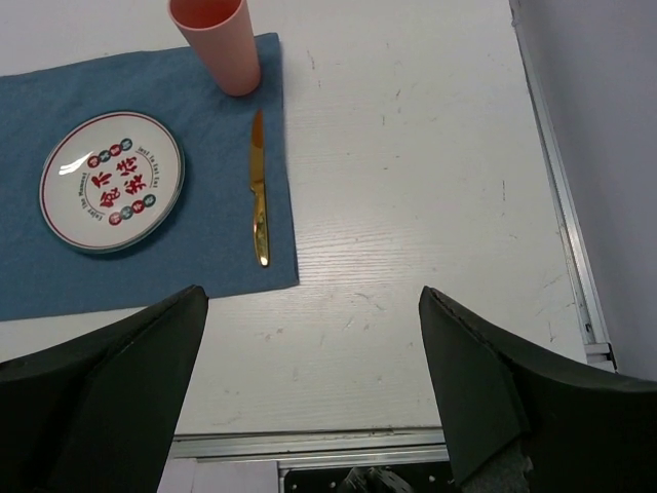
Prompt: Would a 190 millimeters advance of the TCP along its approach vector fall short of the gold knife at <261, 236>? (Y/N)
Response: Y

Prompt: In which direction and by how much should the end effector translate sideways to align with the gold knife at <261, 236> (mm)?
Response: 77 millimeters left, roughly.

